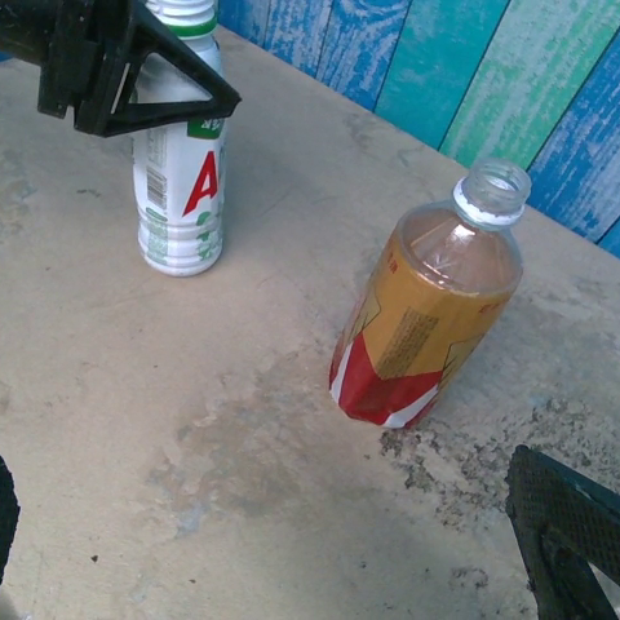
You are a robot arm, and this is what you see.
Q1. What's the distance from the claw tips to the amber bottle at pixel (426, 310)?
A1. 176mm

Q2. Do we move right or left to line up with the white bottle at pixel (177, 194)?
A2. left

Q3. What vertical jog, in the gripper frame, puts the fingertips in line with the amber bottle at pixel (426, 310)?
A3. down 43mm

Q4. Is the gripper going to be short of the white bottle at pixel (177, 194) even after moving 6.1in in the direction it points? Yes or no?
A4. yes

